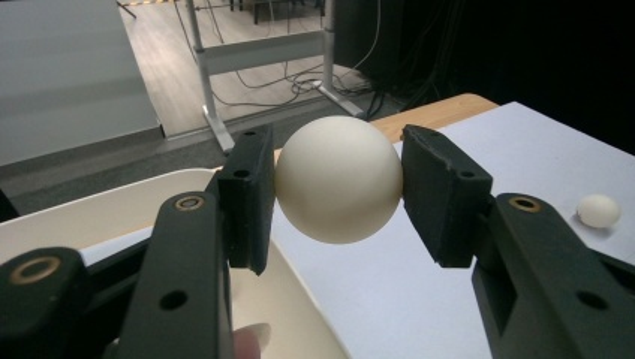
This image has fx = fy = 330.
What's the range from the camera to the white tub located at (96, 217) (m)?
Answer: 0.215 m
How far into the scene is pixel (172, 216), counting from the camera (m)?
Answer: 0.072 m
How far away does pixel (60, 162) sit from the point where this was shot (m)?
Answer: 1.602 m
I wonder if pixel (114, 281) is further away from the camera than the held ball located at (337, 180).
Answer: no
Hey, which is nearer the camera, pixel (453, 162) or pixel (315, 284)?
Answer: pixel (453, 162)
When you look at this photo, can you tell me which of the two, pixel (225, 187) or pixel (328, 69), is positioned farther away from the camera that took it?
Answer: pixel (328, 69)
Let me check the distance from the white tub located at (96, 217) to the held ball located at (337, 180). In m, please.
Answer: 0.191 m
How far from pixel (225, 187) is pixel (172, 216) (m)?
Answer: 0.014 m
